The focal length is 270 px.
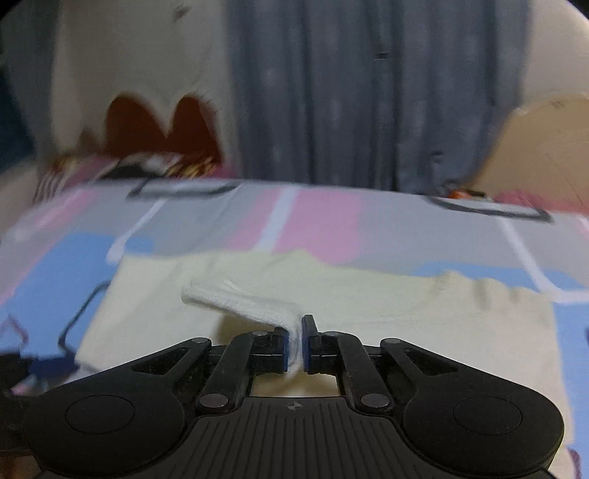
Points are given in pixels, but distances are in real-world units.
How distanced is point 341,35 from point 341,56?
97 mm

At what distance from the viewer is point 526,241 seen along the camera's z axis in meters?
0.266

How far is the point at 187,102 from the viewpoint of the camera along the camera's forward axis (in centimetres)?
118.5

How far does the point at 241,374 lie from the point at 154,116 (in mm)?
1628

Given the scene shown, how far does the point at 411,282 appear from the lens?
0.780ft

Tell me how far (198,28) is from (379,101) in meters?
0.979

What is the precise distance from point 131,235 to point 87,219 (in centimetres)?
15.8

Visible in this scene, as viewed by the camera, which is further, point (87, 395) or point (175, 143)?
point (175, 143)

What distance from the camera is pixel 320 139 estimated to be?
3.672 ft

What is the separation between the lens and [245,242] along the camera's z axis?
31.6cm

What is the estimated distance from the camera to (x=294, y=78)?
3.198 feet

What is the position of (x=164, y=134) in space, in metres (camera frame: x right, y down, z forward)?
(-0.715, -0.671, 1.298)

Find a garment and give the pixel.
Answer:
[243,302]

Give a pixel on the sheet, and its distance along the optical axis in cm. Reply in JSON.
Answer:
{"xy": [320, 217], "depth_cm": 34.5}

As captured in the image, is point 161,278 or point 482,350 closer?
point 482,350

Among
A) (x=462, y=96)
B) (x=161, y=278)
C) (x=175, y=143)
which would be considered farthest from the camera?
(x=175, y=143)

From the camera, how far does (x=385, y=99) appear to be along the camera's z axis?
3.128 ft

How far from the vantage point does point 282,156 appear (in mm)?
1186

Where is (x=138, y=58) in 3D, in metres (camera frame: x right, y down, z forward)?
(-0.895, -1.132, 1.086)
